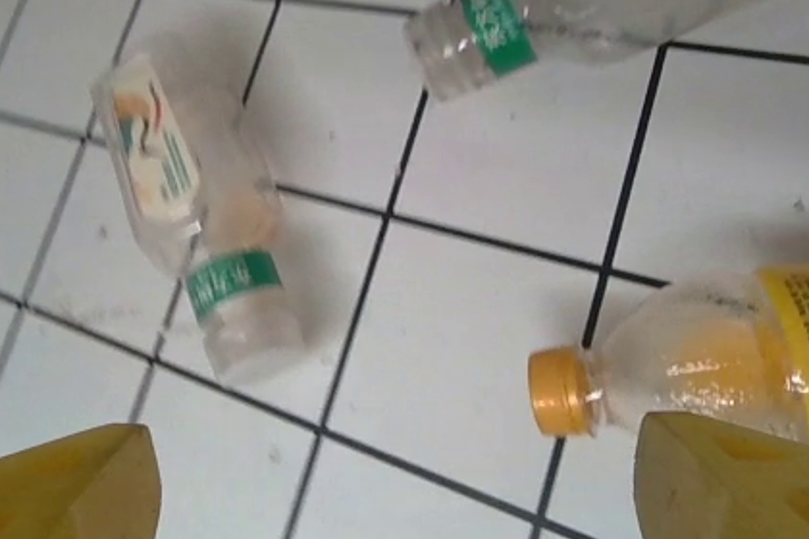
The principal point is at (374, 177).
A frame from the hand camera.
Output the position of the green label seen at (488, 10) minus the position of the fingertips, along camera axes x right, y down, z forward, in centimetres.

(4.3, -10.1, 21.2)

